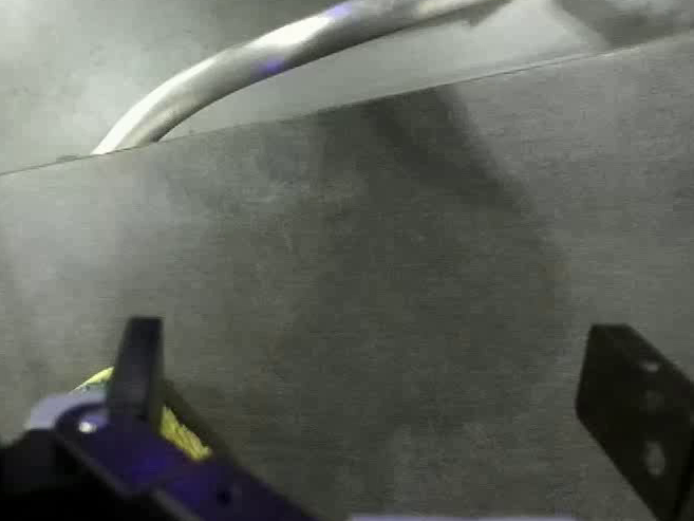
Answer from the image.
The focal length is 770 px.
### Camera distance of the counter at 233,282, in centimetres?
Around 35.9 cm.

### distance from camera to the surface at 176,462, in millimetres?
96 mm, roughly.

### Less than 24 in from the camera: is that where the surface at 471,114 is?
Yep

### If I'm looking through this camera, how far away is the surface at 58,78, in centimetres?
I'd say 102.6 cm.

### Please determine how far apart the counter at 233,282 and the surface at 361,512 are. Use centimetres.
I'd say 12.7 cm.

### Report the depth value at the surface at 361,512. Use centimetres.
About 37.7 cm from the camera.

